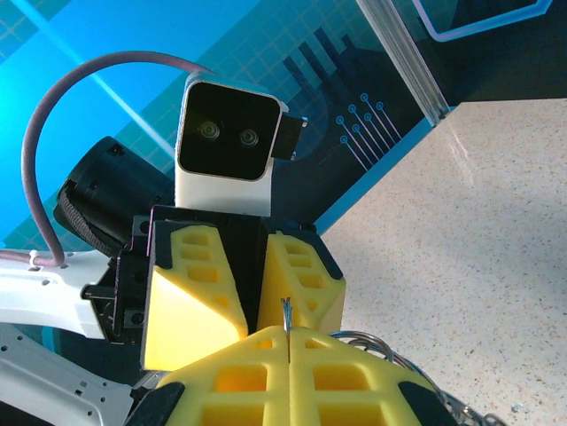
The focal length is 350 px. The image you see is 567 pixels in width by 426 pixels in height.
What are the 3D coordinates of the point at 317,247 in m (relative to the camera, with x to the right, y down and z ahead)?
(0.015, 0.014, 0.154)

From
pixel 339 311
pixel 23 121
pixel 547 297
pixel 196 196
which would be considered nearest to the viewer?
pixel 339 311

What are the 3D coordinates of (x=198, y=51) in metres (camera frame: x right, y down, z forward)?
(-0.160, -0.308, 0.642)

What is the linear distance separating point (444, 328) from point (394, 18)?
2.007 feet

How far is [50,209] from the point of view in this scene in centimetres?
63.6

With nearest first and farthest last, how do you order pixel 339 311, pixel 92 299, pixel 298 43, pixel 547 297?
pixel 339 311, pixel 92 299, pixel 547 297, pixel 298 43

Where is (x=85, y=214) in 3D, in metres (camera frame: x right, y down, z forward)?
(-0.124, -0.001, 0.214)

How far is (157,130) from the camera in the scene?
0.655 metres

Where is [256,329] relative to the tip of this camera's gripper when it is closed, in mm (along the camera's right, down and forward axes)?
(-14, 16, 64)

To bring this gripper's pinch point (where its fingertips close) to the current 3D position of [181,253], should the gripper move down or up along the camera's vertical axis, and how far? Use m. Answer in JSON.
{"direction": "up", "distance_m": 0.022}

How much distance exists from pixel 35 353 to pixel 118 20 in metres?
0.534

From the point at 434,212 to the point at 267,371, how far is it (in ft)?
1.753

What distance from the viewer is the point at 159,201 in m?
0.229

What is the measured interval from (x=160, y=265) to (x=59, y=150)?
0.639m

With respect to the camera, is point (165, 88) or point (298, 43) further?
point (298, 43)

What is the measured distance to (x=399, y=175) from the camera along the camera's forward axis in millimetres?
690

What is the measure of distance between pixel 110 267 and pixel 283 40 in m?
0.572

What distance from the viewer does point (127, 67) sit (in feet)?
2.014

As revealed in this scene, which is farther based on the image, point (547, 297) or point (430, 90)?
point (430, 90)

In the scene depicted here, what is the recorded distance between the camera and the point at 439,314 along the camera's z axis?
414 millimetres

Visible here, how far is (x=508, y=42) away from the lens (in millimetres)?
547

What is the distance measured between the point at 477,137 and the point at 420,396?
0.660 meters

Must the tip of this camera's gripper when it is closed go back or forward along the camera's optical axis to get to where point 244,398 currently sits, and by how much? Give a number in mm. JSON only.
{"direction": "back", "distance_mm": 34}

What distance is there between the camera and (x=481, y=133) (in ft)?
1.999

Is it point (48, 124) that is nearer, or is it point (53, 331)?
point (48, 124)

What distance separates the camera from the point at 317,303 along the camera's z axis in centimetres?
11.4

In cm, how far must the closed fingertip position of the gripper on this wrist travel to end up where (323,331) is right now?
1.9
